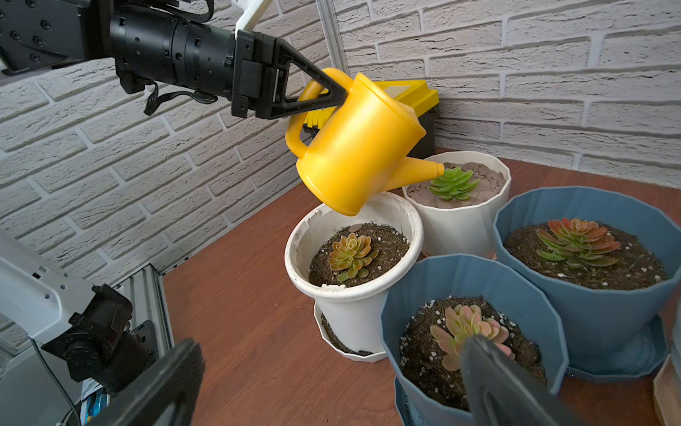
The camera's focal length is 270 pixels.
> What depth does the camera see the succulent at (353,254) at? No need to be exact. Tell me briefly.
Roughly 343 mm from the viewpoint.
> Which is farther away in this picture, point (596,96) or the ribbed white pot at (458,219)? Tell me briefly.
Point (596,96) lies farther out.
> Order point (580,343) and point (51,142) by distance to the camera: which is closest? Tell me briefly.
Point (580,343) is in front.
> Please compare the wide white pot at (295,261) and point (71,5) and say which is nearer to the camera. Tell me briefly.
Point (71,5) is the nearer one.
